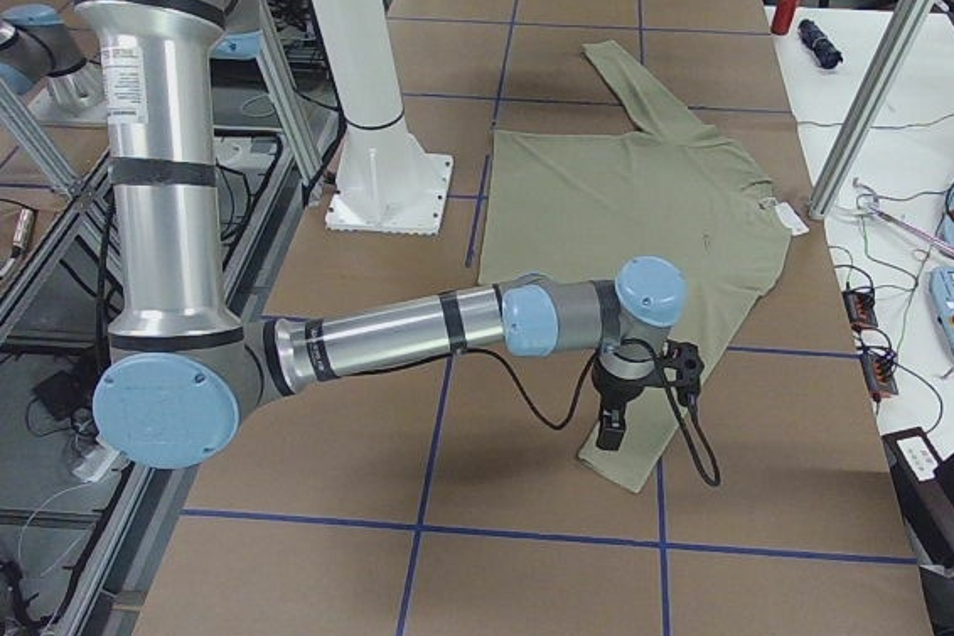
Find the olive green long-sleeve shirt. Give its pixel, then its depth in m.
(678, 188), 1.500 m
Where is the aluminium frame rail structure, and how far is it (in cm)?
(81, 535), 172.9 cm
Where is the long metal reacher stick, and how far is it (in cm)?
(868, 199), 162.5 cm
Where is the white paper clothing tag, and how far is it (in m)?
(787, 215), 1.440 m
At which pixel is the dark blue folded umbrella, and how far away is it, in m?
(813, 36), 2.039 m
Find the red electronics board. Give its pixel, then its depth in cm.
(858, 304), 137.6 cm
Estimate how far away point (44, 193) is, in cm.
151.1
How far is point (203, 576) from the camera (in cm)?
97.7
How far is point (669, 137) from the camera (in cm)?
160.1
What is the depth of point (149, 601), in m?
0.952
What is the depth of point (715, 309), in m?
1.280
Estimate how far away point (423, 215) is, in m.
1.415
